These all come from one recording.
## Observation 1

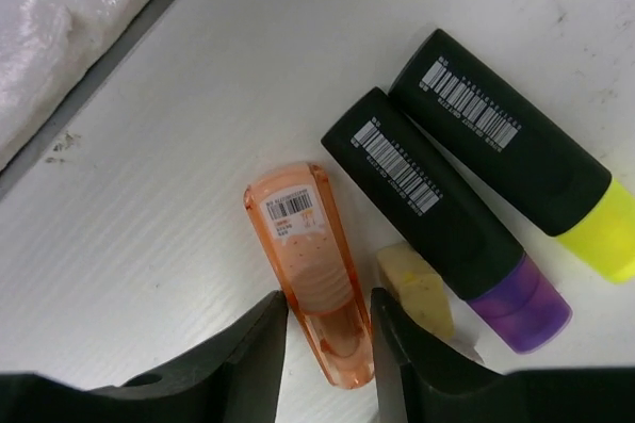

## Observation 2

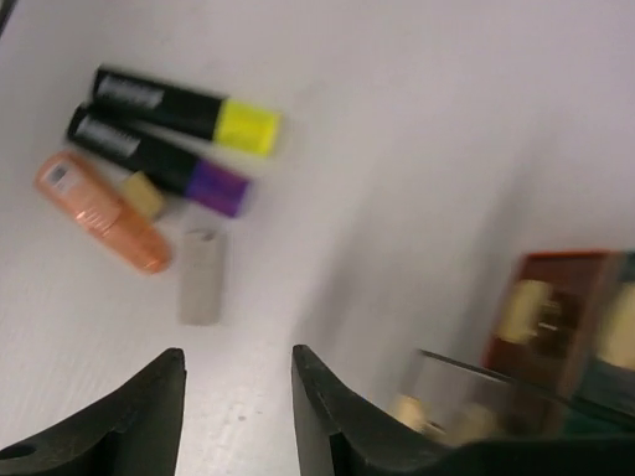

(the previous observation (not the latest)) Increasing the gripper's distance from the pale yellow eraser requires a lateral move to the left.
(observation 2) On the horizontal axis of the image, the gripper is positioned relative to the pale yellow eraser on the right.
